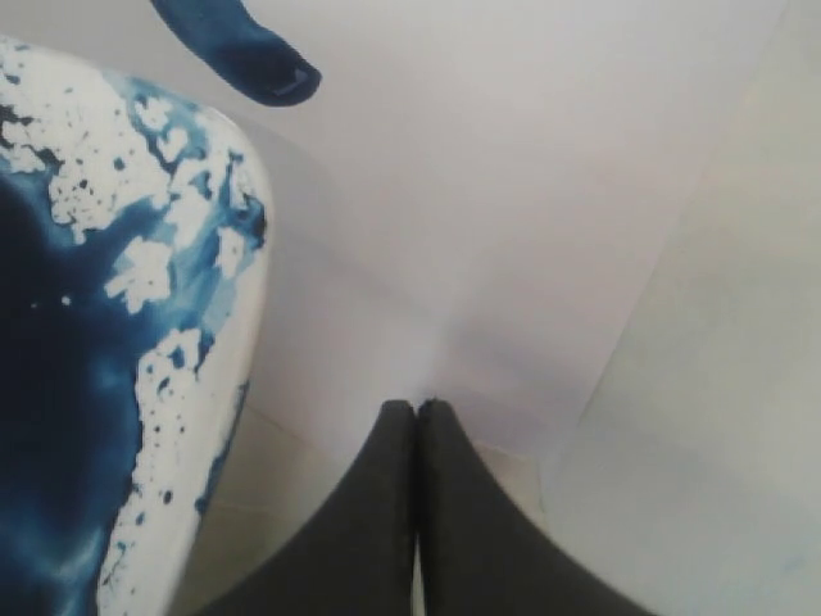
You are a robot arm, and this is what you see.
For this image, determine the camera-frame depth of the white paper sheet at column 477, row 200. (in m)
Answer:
0.154 meters
